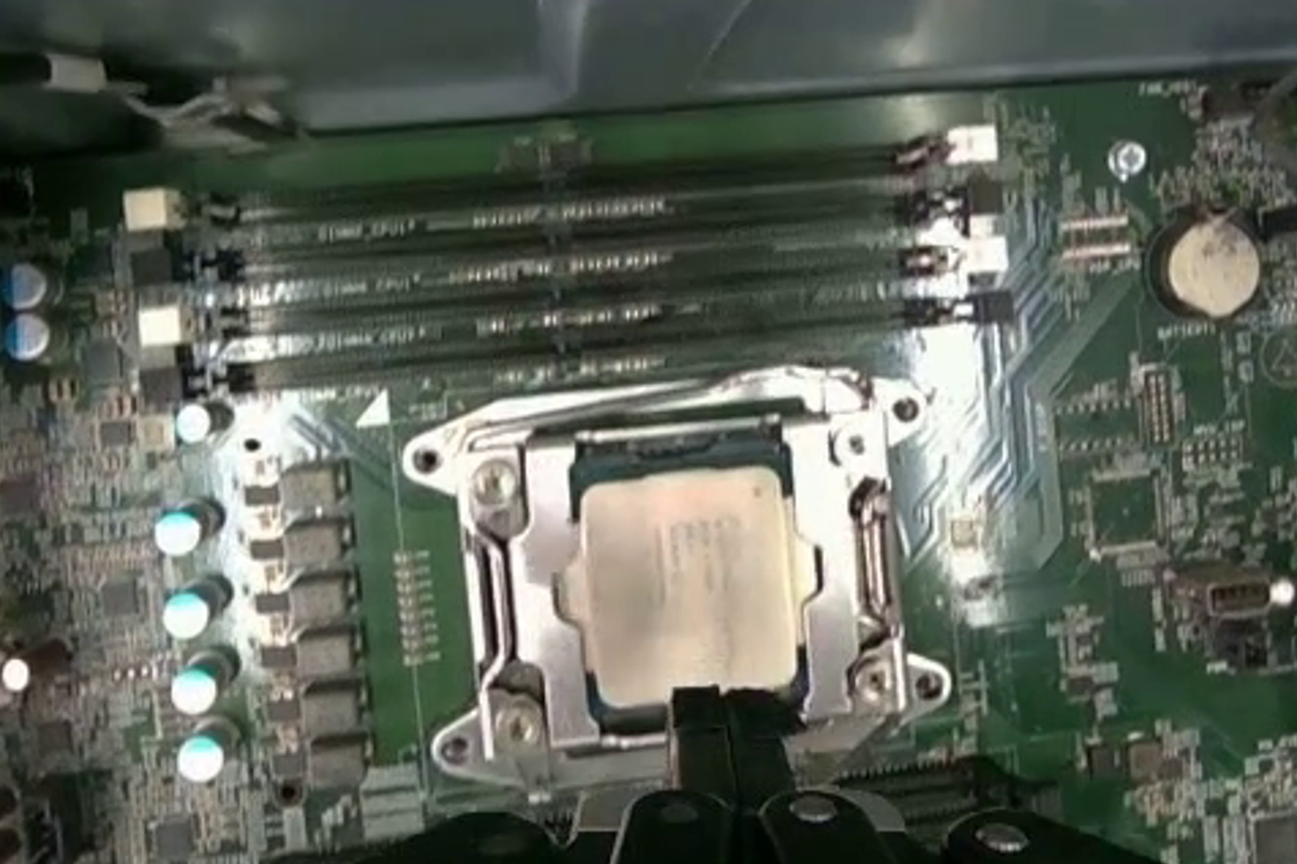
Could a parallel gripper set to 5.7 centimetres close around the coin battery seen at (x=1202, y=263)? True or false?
True
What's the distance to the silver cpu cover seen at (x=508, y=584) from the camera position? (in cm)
About 20.3 centimetres.
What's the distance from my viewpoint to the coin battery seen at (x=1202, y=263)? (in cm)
I'd say 21.8 centimetres.
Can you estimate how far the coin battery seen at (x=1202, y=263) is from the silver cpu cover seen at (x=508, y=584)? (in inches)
About 6.0 inches, straight-line.
